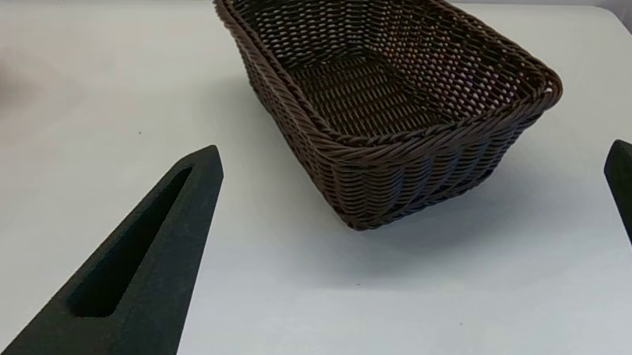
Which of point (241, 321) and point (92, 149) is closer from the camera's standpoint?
point (241, 321)

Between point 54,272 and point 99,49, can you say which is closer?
point 54,272

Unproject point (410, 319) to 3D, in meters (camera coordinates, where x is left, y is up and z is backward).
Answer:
(-0.064, -0.096, -0.336)

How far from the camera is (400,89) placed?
0.530m

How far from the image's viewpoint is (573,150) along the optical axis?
1.552 ft

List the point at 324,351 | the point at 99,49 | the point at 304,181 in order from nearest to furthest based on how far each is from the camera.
the point at 324,351
the point at 304,181
the point at 99,49

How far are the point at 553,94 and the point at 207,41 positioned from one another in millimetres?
453

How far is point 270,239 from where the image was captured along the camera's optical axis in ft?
1.294

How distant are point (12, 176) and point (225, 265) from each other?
0.244m

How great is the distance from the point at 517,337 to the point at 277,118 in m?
0.274

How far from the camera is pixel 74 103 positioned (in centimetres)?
55.6

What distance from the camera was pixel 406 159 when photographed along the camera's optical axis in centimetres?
32.9

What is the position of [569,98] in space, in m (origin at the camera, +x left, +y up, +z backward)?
(-0.279, 0.087, -0.541)

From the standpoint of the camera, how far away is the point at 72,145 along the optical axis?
495mm

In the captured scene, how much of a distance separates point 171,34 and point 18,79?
202 millimetres

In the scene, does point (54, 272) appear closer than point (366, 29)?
Yes

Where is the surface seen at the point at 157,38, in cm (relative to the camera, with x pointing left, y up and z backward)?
(21.2, 18.7, -67.8)

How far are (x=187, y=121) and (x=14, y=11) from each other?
472mm

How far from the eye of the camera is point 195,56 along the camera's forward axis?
635mm

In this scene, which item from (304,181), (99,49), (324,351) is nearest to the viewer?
(324,351)

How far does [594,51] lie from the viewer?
0.629 metres

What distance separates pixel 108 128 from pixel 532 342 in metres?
0.438

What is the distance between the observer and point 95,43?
0.673m
